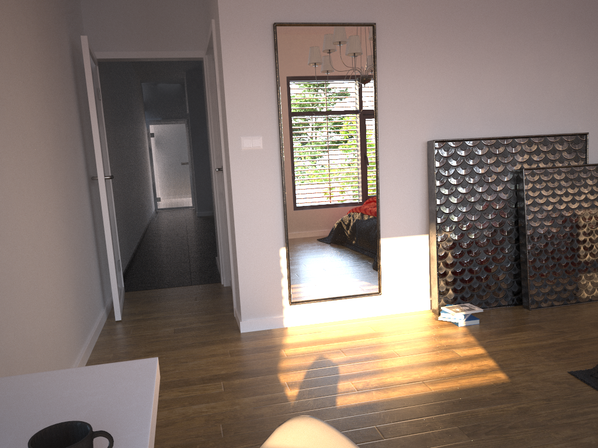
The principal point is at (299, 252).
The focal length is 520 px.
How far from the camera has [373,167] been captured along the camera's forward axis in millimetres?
3576

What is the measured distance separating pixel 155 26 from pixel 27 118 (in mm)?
2400

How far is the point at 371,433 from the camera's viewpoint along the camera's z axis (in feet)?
7.30

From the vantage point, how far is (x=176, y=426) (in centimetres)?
236

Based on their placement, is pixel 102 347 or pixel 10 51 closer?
pixel 10 51

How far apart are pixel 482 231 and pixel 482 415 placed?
174 cm

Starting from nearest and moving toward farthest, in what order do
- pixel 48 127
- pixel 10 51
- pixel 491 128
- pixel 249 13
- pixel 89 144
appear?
pixel 10 51
pixel 48 127
pixel 249 13
pixel 491 128
pixel 89 144

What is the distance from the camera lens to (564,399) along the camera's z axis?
7.96ft

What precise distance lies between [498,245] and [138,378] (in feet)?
10.6

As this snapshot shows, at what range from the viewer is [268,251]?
3.53 metres

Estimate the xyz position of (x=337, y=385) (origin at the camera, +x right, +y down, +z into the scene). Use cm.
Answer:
(20, 69, 269)

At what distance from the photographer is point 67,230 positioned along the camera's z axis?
3.07 m

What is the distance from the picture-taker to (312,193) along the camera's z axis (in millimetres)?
3511

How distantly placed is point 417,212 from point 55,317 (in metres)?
2.44

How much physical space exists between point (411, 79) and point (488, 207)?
3.49ft

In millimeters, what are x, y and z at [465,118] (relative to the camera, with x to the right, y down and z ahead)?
(1186, -957, 3679)

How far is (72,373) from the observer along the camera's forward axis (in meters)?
1.12

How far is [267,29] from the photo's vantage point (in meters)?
3.28

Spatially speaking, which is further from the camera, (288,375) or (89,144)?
(89,144)

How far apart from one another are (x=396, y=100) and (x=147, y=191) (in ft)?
25.3

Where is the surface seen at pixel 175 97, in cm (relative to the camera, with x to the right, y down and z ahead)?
(-287, -360, 1202)

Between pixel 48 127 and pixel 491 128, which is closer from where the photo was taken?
pixel 48 127

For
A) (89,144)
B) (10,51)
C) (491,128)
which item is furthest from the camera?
(89,144)
